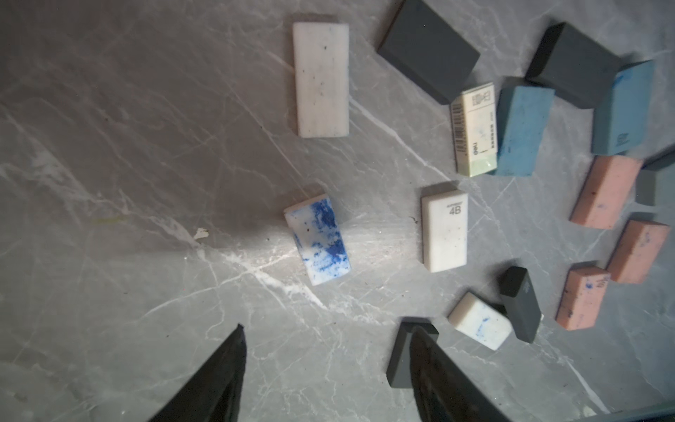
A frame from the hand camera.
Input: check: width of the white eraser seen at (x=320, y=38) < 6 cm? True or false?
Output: True.
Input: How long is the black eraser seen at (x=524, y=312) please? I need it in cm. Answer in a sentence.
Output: The real-world length of the black eraser seen at (x=524, y=312) comes to approximately 5.1 cm.
